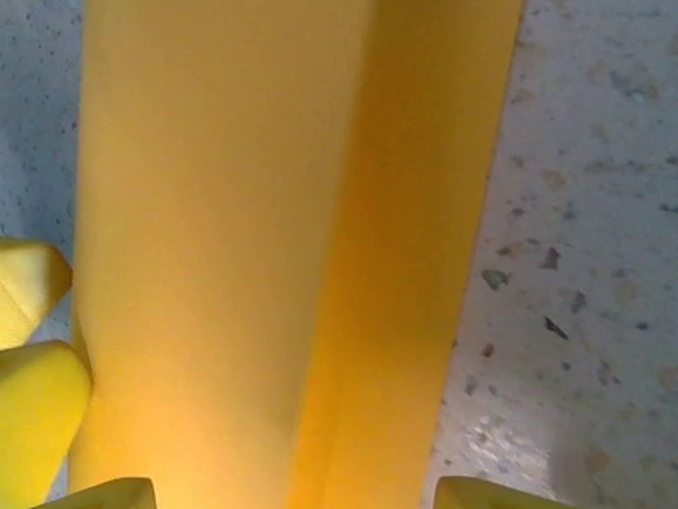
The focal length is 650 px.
In the comparison between the spot at pixel (292,299) and the spot at pixel (644,463), the closer to the camera is the spot at pixel (644,463).
The camera is separated from the spot at pixel (282,70) by 4.3 in.
From the viewpoint of this photo, the spot at pixel (327,90) is 4.2 in away.
The spot at pixel (304,146) is at a depth of 4.3 in.
